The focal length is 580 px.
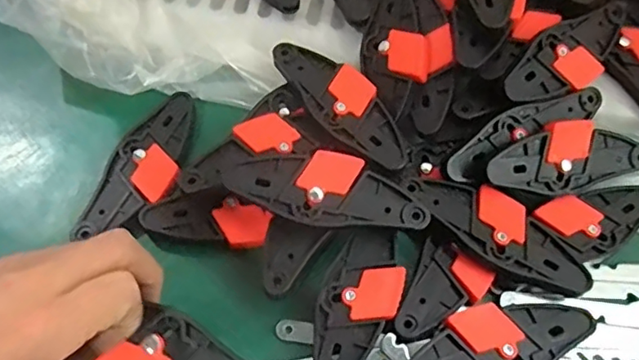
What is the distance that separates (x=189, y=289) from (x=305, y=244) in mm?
80

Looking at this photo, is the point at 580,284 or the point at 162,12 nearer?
the point at 580,284

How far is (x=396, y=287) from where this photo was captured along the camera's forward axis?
35.0cm

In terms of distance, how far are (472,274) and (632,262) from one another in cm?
10.9

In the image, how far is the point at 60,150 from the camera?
409 millimetres

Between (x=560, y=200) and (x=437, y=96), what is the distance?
107 mm

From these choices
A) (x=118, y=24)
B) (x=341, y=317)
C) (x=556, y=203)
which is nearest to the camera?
(x=341, y=317)

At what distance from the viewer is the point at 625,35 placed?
0.42 meters

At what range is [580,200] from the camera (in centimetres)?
38.3

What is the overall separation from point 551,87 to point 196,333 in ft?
0.91

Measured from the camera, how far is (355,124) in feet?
1.23

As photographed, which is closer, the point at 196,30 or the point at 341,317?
the point at 341,317

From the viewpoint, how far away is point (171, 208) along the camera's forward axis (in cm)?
37.7

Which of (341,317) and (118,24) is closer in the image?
(341,317)

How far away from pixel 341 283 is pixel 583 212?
0.550 ft

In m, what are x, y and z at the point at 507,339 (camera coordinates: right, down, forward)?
(0.110, 0.093, 0.338)

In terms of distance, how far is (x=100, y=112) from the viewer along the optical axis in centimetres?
42.6

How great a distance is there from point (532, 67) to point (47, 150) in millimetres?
340

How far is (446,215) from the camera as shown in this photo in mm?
369

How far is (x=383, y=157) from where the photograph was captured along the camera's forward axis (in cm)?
36.3

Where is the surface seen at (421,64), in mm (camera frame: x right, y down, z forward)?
(70, -79, 395)

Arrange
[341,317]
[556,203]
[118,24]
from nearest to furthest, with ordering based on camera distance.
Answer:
1. [341,317]
2. [556,203]
3. [118,24]

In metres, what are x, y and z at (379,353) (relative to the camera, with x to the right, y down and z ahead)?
(0.036, 0.104, 0.348)
